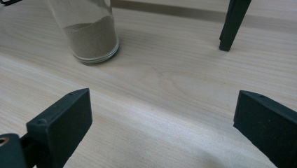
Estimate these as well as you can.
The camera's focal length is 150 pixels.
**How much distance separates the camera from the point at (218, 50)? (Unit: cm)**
Approx. 27.3 cm.

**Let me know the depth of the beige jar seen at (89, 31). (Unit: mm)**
Approx. 222 mm.

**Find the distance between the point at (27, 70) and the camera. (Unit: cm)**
Approx. 25.9 cm.

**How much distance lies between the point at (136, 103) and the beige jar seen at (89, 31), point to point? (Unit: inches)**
Approx. 5.0 in.

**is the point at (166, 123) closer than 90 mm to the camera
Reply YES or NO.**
NO.

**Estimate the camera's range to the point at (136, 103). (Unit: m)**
Approx. 0.205 m.

